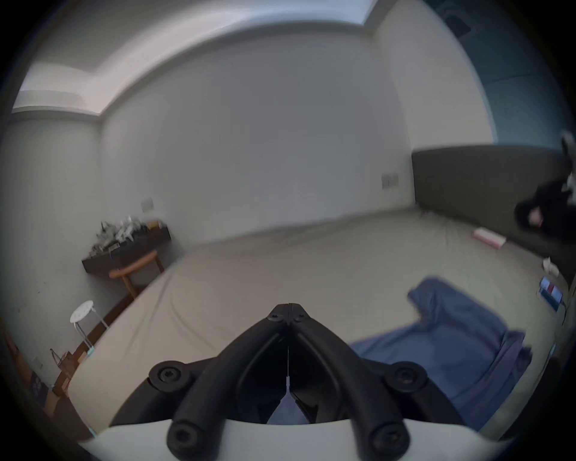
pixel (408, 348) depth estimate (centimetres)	25.9
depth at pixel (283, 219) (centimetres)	131.9
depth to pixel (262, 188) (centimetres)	124.6
